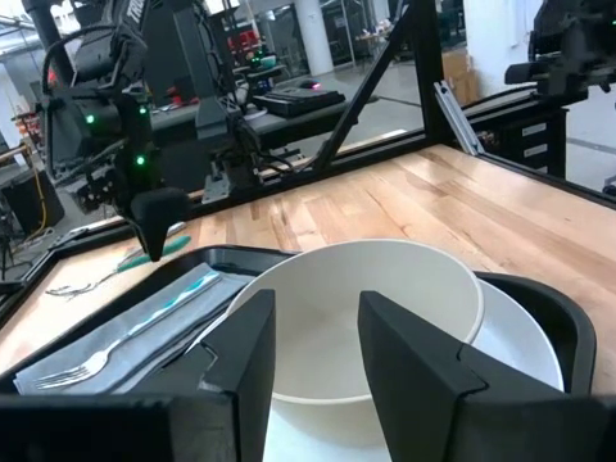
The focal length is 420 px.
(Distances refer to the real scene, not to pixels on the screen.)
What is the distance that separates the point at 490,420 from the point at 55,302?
634 millimetres

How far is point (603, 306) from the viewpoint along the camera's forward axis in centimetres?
31.6

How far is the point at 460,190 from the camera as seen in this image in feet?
1.84

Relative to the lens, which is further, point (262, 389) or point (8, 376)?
point (8, 376)

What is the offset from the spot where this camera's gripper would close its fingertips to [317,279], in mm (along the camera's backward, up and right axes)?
(-229, -19, 5)

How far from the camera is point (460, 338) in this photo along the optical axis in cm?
24.7

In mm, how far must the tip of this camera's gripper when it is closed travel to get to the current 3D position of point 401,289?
223

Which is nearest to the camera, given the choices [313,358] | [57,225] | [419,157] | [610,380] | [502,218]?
[610,380]

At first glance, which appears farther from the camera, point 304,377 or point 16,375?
point 16,375

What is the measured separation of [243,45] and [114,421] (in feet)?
14.90

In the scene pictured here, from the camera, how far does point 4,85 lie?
4.01 meters

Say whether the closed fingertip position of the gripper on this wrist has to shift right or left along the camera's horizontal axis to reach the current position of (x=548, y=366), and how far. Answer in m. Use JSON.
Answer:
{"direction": "right", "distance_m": 0.132}

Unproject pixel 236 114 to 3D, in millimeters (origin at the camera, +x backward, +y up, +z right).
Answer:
(-693, 195, -120)

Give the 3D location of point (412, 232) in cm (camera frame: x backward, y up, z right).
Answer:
(-48.9, -0.2, 12.0)

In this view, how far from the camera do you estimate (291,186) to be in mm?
749

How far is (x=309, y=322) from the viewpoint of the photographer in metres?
0.34

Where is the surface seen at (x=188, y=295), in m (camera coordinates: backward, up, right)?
(-0.465, -0.074, -0.137)

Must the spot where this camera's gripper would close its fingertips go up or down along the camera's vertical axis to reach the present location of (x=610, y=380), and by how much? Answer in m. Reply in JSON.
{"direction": "down", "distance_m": 0.070}

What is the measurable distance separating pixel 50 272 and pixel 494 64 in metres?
3.91

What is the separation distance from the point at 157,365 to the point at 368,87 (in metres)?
0.57

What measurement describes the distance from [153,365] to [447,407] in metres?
0.36

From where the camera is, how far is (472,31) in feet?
12.08

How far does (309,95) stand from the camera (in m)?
1.03

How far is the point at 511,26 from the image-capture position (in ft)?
11.51

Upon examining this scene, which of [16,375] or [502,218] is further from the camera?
[502,218]

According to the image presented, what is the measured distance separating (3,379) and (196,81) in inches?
19.40

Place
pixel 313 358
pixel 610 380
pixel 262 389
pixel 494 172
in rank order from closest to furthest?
pixel 262 389, pixel 610 380, pixel 313 358, pixel 494 172
